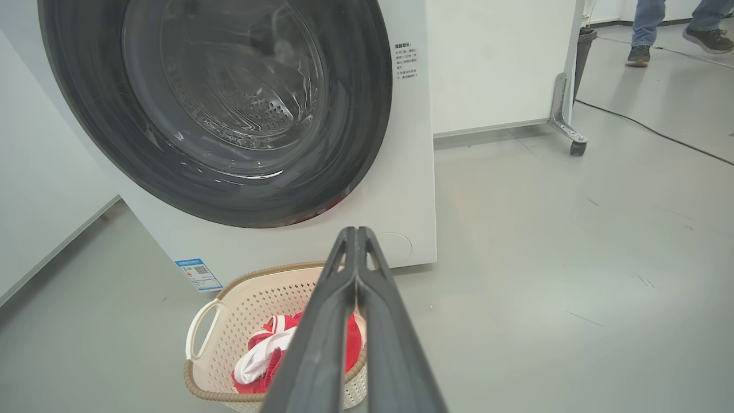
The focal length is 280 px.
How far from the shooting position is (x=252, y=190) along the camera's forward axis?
1.634 ft

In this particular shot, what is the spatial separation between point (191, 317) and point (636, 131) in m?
1.605

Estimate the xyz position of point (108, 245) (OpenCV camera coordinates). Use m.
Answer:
(-1.060, 0.066, 1.100)

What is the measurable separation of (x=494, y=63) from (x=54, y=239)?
159.3 centimetres

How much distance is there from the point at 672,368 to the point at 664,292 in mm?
166

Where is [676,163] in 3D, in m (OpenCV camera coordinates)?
(0.940, -0.201, 0.808)

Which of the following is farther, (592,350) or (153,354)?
(153,354)

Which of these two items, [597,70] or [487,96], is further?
[597,70]

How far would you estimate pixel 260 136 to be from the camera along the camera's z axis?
508mm

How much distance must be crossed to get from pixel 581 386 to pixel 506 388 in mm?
112

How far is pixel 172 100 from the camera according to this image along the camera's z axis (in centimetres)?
45.7

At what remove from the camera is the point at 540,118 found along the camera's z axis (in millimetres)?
1050

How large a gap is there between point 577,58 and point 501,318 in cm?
116.7

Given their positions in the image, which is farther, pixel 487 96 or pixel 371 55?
pixel 487 96

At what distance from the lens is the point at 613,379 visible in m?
0.416

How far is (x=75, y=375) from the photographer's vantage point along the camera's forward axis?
0.622m

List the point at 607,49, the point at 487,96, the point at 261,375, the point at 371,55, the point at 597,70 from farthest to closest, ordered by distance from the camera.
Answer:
the point at 607,49 > the point at 597,70 > the point at 487,96 > the point at 261,375 > the point at 371,55

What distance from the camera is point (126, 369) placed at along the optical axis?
2.012 ft

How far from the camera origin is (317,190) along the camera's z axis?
0.488 meters

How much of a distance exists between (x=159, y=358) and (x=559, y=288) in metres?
0.884

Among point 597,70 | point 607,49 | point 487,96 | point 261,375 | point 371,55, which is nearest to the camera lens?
point 371,55

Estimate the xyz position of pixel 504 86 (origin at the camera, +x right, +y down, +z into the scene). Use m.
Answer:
(0.481, -0.504, 0.977)

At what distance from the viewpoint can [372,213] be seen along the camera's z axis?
0.559 metres
